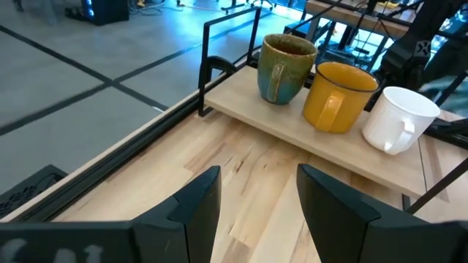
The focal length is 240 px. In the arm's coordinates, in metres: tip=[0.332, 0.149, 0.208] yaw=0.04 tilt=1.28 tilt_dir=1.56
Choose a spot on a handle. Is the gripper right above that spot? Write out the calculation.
Handle: at (332, 107)
Where the gripper would land: below the picture
Offset right in the picture: about 0.159 m
Offset up in the picture: about 0.253 m
Picture right, in the arm's axes = (cos(yaw), sin(yaw)) = (cos(0.04), sin(0.04)) = (0.999, 0.040)
Picture up, in the arm's axes = (-sin(yaw), cos(yaw)) = (-0.040, 0.999)
Move = offset right * picture right + offset up * picture up = 0.159 * (0.999, 0.040) + 0.253 * (-0.040, 0.999) = (0.149, 0.259) m
Goal = tip + move = (0.332, 0.149) + (0.149, 0.259) = (0.481, 0.408) m
Length of the move = sqrt(0.149^2 + 0.259^2) = 0.299 m
Lined up (within 0.02 m)? 0.299 >= 0.02, so no
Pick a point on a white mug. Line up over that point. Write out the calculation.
White mug: at (405, 112)
Where the gripper would land: below the picture
Offset right in the picture: about 0.253 m
Offset up in the picture: about 0.222 m
Picture right, in the arm's axes = (cos(yaw), sin(yaw)) = (cos(0.04), sin(0.04)) = (0.999, 0.040)
Picture up, in the arm's axes = (-sin(yaw), cos(yaw)) = (-0.040, 0.999)
Move = offset right * picture right + offset up * picture up = 0.253 * (0.999, 0.040) + 0.222 * (-0.040, 0.999) = (0.244, 0.232) m
Goal = tip + move = (0.332, 0.149) + (0.244, 0.232) = (0.576, 0.381) m
Length of the move = sqrt(0.244^2 + 0.232^2) = 0.337 m
Lined up already (within 0.02 m)? 0.337 >= 0.02, so no
